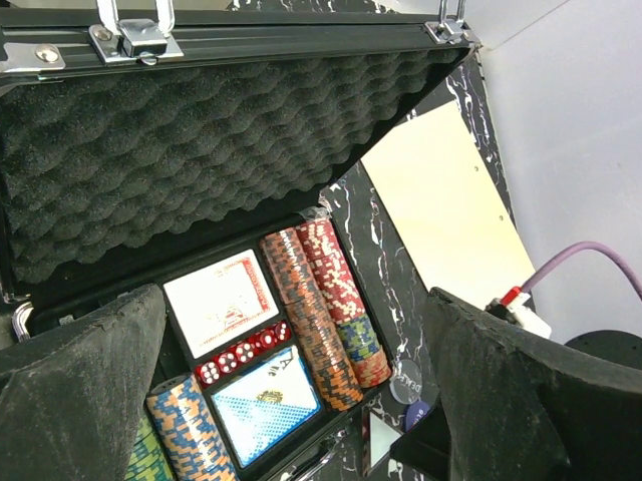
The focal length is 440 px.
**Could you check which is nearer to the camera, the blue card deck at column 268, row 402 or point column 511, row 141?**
The blue card deck at column 268, row 402

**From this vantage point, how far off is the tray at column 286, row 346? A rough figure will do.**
~40 cm

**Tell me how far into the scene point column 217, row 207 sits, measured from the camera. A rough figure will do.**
~35 cm

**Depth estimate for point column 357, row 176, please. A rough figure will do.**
~55 cm

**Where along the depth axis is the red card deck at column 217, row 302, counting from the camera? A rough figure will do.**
~37 cm

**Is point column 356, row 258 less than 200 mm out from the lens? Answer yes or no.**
No

